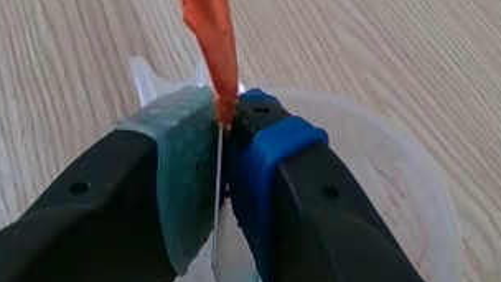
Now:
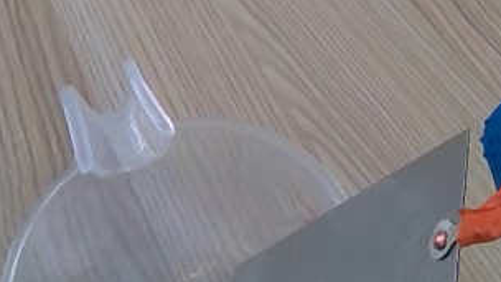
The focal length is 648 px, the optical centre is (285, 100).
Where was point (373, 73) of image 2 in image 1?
[452, 35]
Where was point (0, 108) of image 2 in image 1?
[61, 68]
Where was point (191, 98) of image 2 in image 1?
[259, 60]
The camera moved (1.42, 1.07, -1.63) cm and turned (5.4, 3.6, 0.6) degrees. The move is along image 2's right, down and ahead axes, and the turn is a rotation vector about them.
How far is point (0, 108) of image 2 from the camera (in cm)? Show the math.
In image 1: (61, 68)
Lens distortion: small
Corrected for the turn = (61, 68) rotated by (-5.4, -3.6, -0.6) degrees = (14, 132)
Disparity in y = 132 - 108 = 24 px
Pixels from centre = 132 - 100 = 32 px
Depth = (focal length * move down - pixels from centre * move ahead) / disparity = (648 * 1.07 - 32 * (-1.63)) / 24 = (693.36 - (-52.16)) / 24 = 745.52 / 24 = 31.1 cm
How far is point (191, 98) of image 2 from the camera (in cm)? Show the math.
In image 1: (259, 60)
Lens distortion: small
Corrected for the turn = (259, 60) rotated by (-5.4, -3.6, -0.6) degrees = (218, 122)
Disparity in x = 218 - 191 = 27 px
Pixels from centre = 218 - 285 = -67 px
Depth = (focal length * move right - pixels from centre * move ahead) / disparity = (648 * 1.42 - (-67) * (-1.63)) / 27 = (920.16 - 109.21) / 27 = 810.95 / 27 = 30.0 cm
